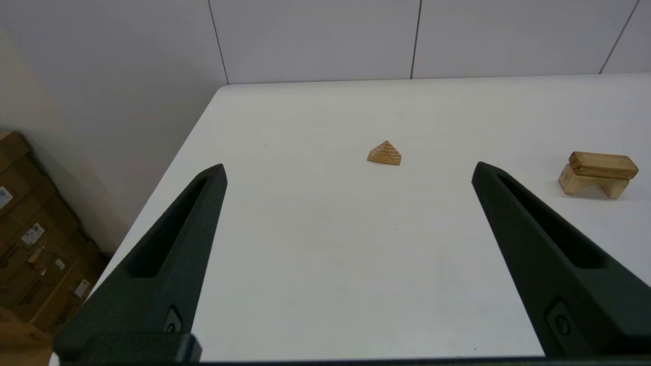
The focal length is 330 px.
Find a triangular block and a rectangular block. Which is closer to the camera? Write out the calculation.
Triangular block: at (385, 153), depth ≈ 48.2 cm
Rectangular block: at (602, 164), depth ≈ 39.0 cm
Depths: 39.0 < 48.2
Closer to the camera: rectangular block
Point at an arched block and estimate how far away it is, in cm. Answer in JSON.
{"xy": [585, 183], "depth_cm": 40.2}
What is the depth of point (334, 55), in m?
0.671
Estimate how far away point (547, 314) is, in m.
0.080
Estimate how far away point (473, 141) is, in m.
0.515
